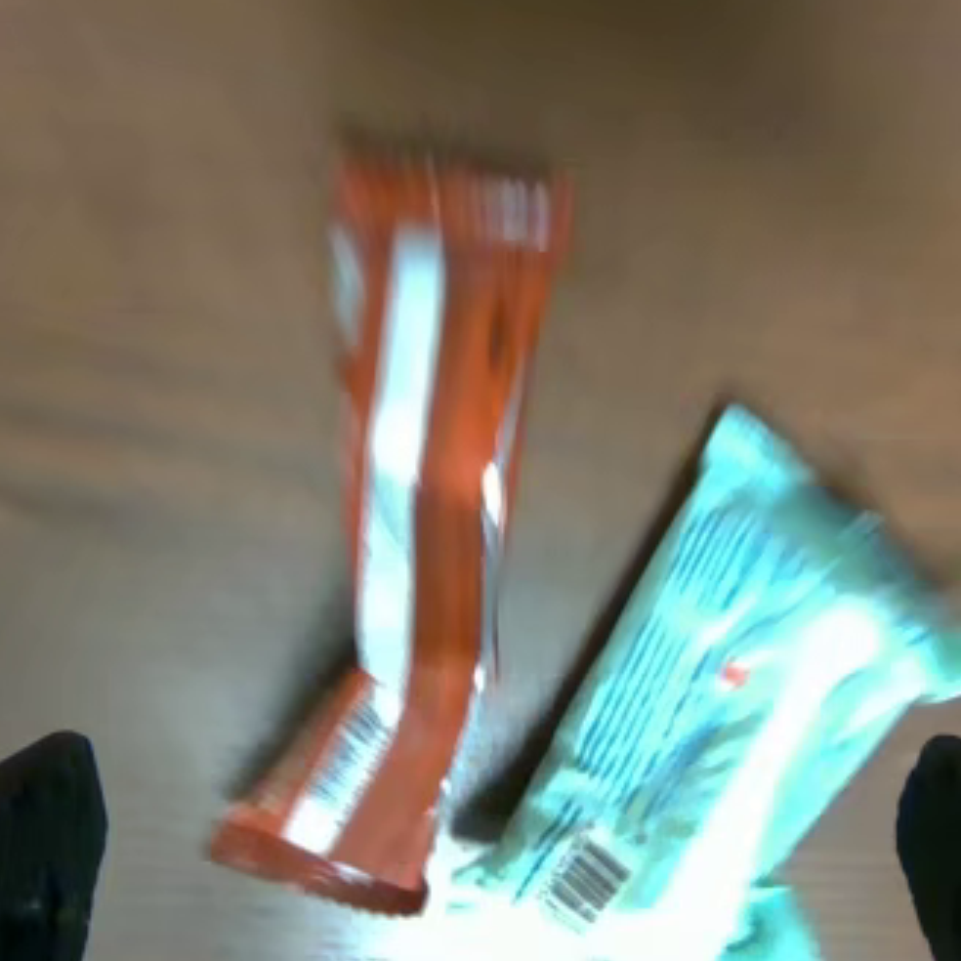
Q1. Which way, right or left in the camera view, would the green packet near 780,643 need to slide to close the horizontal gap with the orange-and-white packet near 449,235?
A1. left

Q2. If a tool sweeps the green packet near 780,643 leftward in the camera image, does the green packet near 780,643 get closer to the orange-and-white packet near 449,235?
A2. yes

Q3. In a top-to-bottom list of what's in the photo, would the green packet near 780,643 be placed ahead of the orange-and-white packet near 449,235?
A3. no

